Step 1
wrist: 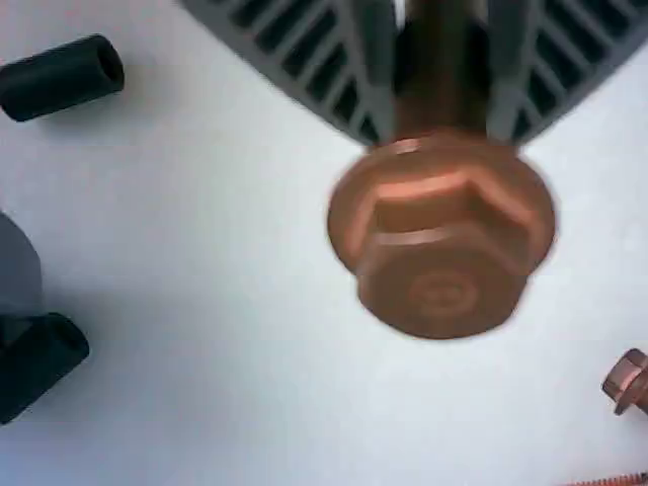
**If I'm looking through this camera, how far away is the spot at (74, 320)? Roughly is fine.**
11 inches.

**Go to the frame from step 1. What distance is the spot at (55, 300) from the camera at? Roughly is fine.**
11 inches.

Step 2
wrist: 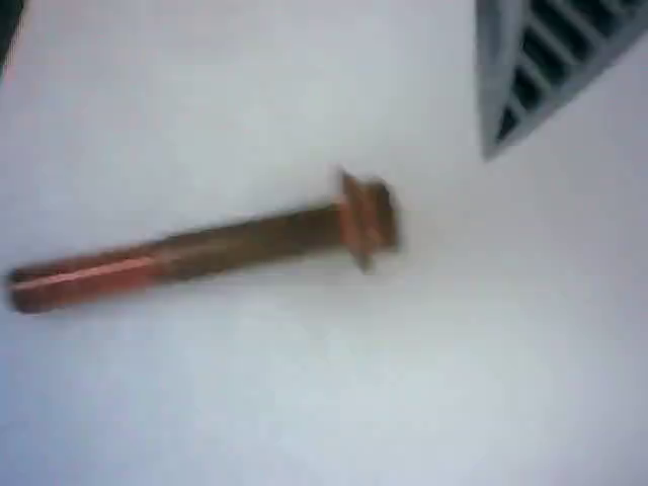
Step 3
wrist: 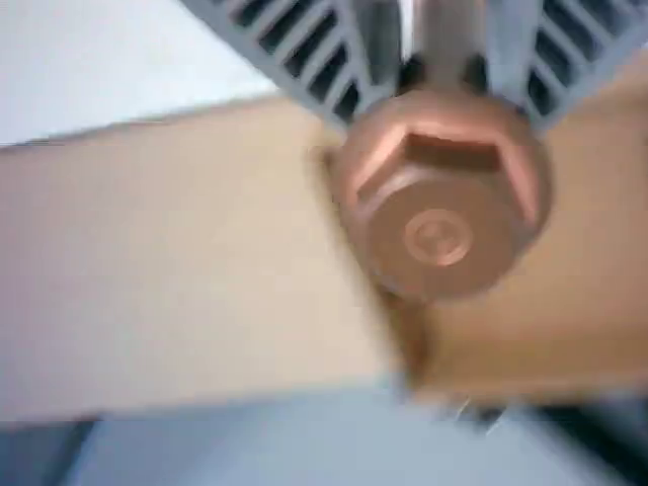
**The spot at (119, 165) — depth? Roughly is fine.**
16 inches.

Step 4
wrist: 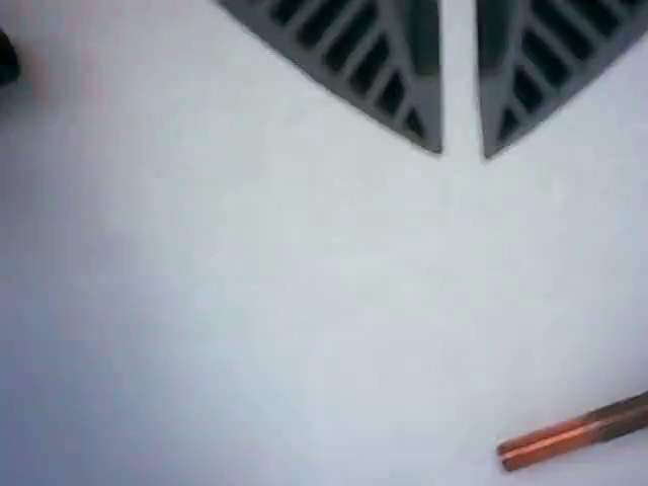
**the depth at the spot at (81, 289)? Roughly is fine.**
11 inches.

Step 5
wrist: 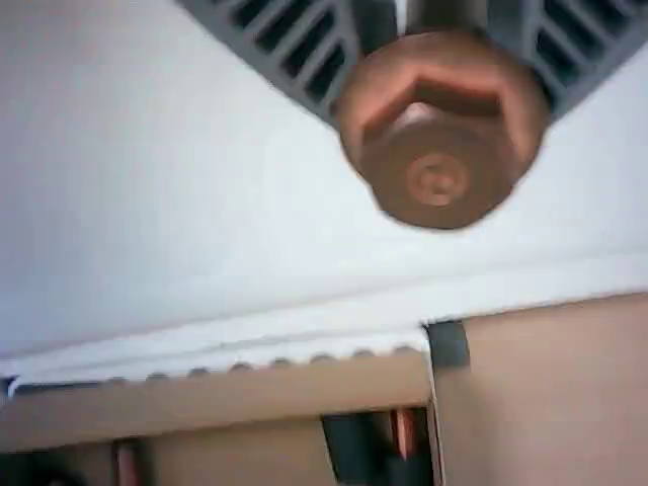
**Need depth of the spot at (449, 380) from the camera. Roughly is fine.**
12 inches.

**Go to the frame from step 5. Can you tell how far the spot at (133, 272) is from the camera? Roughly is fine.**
13 inches.

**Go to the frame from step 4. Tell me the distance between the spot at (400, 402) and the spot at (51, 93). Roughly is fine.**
11 inches.

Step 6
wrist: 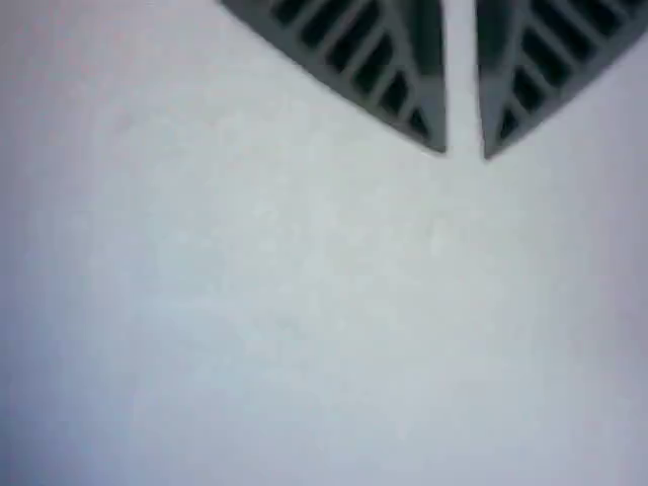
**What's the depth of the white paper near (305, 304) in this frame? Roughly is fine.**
9 inches.

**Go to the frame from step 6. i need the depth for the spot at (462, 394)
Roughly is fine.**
9 inches.

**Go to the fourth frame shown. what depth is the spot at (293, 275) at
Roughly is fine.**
11 inches.

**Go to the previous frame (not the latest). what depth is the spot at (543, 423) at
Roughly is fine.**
12 inches.

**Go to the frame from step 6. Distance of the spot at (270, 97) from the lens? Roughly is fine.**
9 inches.

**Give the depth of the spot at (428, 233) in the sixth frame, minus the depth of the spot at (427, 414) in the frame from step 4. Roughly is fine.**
-2 inches.

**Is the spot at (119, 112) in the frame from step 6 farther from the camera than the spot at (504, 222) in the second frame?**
Yep.

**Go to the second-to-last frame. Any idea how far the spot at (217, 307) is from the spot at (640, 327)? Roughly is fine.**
12 inches.

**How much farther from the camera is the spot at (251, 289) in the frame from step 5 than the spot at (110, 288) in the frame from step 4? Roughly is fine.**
2 inches.

